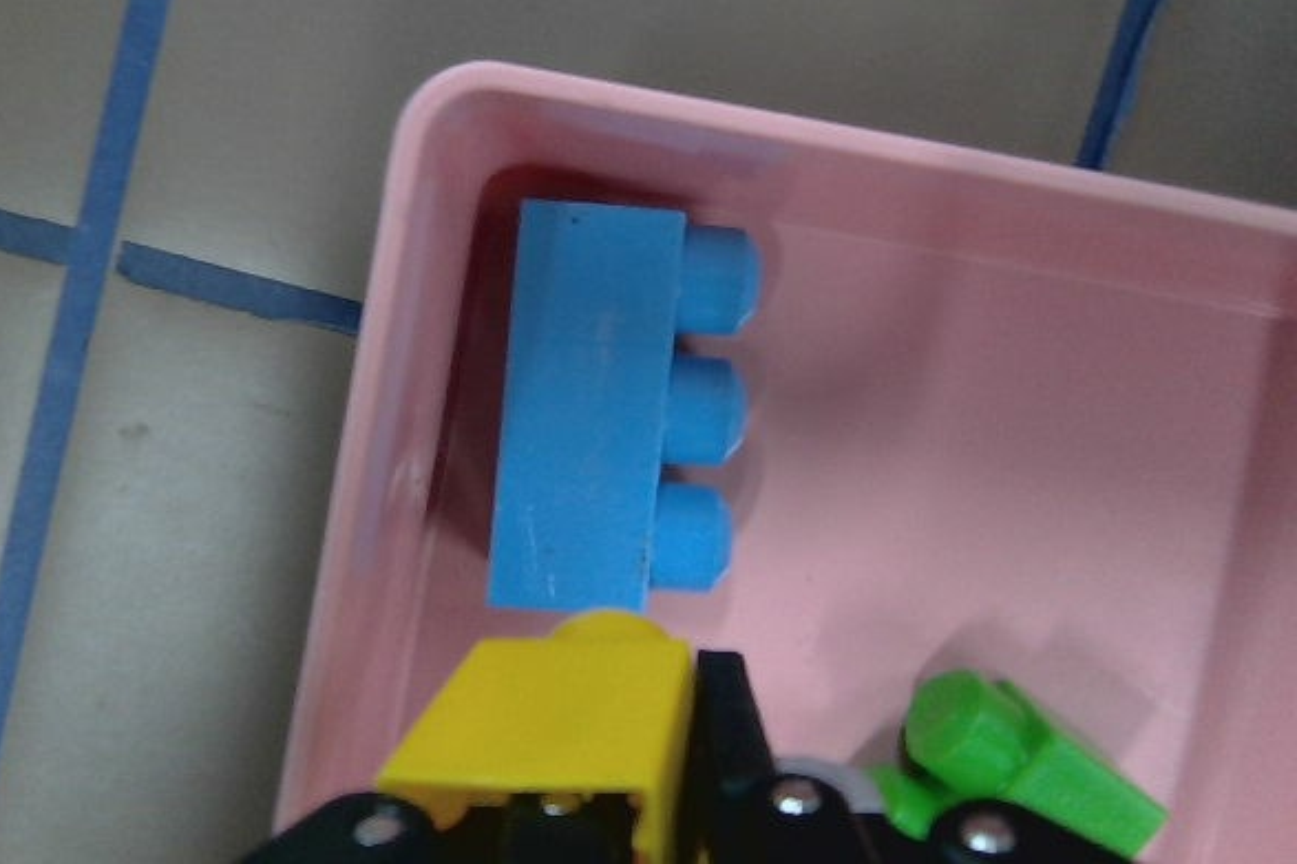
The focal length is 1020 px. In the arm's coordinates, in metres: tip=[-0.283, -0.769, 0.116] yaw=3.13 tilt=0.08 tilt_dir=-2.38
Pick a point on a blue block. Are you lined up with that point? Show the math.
Blue block: at (606, 409)
Going straight down, the gripper lands at: (675, 705)
Gap right in the picture: about -0.005 m
Gap up in the picture: about 0.037 m
Picture right, in the arm's axes = (cos(yaw), sin(yaw)) = (cos(3.13), sin(3.13)) = (-1.000, 0.012)
Picture up, in the arm's axes = (-sin(yaw), cos(yaw)) = (-0.012, -1.000)
Move = gap right * picture right + gap up * picture up = -0.005 * (-1.000, 0.012) + 0.037 * (-0.012, -1.000) = (0.005, -0.037) m
Goal = tip + move = (-0.283, -0.769) + (0.005, -0.037) = (-0.278, -0.806) m
Distance to move = sqrt(0.005^2 + (-0.037)^2) = 0.037 m
Lined up (within 0.02 m)? 0.037 >= 0.02, so no
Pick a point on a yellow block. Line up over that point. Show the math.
Yellow block: at (577, 710)
Going straight down, the gripper lands at: (675, 705)
Gap right in the picture: about -0.016 m
Gap up in the picture: about 0.014 m
Picture right, in the arm's axes = (cos(yaw), sin(yaw)) = (cos(3.13), sin(3.13)) = (-1.000, 0.012)
Picture up, in the arm's axes = (-sin(yaw), cos(yaw)) = (-0.012, -1.000)
Move = gap right * picture right + gap up * picture up = -0.016 * (-1.000, 0.012) + 0.014 * (-0.012, -1.000) = (0.016, -0.014) m
Goal = tip + move = (-0.283, -0.769) + (0.016, -0.014) = (-0.267, -0.783) m
Distance to move = sqrt(0.016^2 + (-0.014)^2) = 0.021 m
Lined up to begin with (within 0.02 m)? 0.021 >= 0.02, so no
